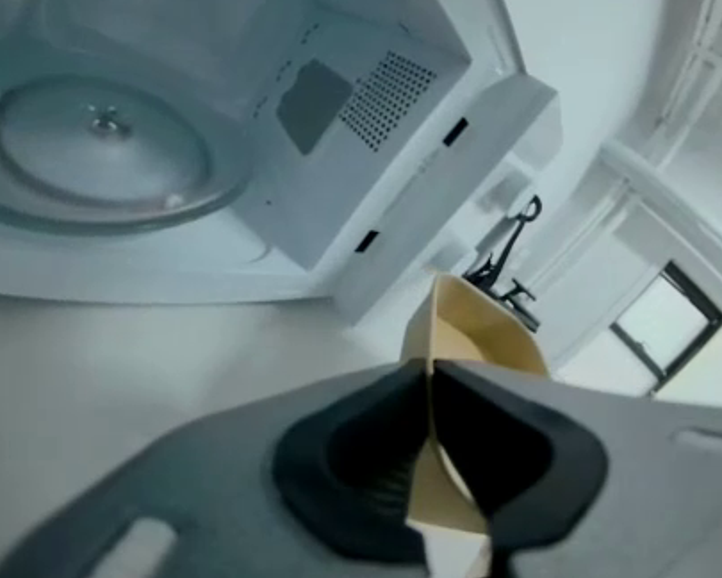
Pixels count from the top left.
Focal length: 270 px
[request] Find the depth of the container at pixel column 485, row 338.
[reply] About 18.3 cm.
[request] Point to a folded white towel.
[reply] Folded white towel not found.
